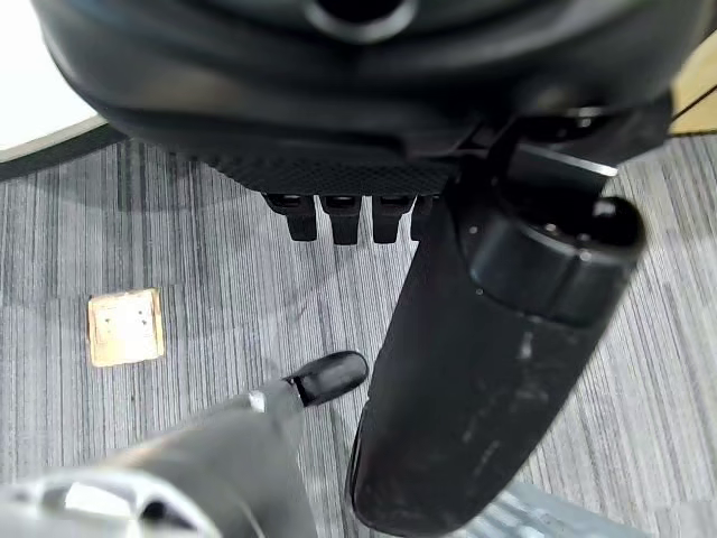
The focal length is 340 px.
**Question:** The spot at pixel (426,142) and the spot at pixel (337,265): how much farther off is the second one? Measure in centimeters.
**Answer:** 56.8 centimeters

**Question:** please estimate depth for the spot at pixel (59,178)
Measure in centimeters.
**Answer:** 61.8 centimeters

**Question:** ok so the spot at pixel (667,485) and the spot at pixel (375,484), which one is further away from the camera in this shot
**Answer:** the spot at pixel (667,485)

